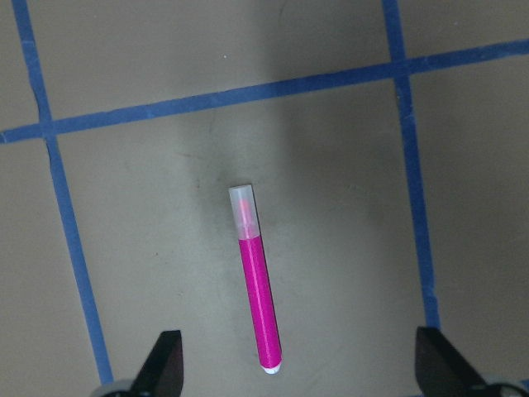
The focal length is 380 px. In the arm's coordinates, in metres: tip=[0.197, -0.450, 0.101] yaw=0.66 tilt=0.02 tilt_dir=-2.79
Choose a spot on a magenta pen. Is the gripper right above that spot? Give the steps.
Magenta pen: at (241, 194)
Going straight down, the gripper lands at: (287, 264)
Error right in the picture: about -0.030 m
Error up in the picture: about 0.051 m
Picture right, in the arm's axes = (cos(yaw), sin(yaw)) = (cos(0.66), sin(0.66)) = (0.790, 0.613)
Picture up, in the arm's axes = (-sin(yaw), cos(yaw)) = (-0.613, 0.790)
Move = error right * picture right + error up * picture up = -0.030 * (0.790, 0.613) + 0.051 * (-0.613, 0.790) = (-0.055, 0.022) m
Target = tip + move = (0.197, -0.450) + (-0.055, 0.022) = (0.142, -0.428) m
Distance to move = sqrt((-0.055)^2 + 0.022^2) = 0.059 m
Lined up (within 0.02 m)? 0.059 >= 0.02, so no
